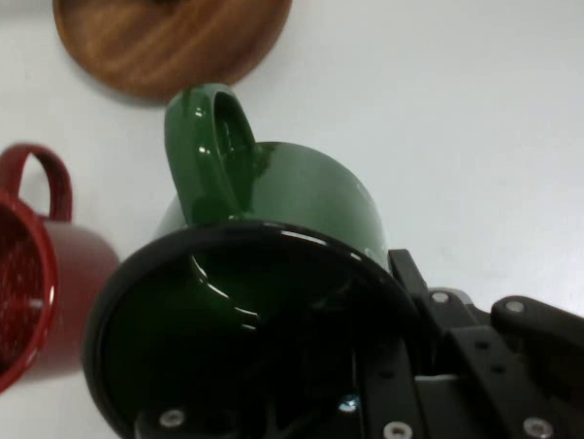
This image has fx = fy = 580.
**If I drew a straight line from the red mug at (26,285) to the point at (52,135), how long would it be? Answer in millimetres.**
around 89 millimetres

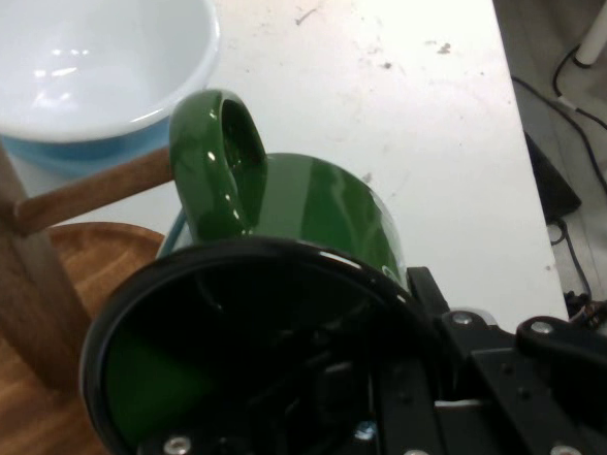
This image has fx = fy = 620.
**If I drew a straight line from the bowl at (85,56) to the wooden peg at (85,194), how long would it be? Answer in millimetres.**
around 252 millimetres

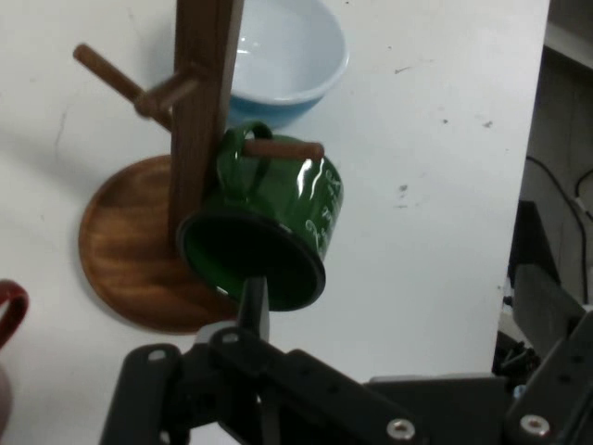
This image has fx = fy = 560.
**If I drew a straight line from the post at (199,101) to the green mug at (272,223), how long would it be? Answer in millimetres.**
around 75 millimetres

